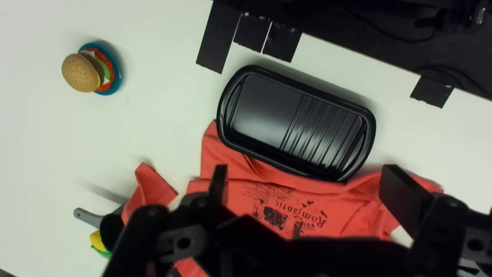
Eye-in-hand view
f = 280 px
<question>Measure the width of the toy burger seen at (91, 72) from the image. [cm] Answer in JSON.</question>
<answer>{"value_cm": 9}</answer>
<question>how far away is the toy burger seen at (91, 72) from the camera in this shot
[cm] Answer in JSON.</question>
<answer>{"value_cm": 49}</answer>
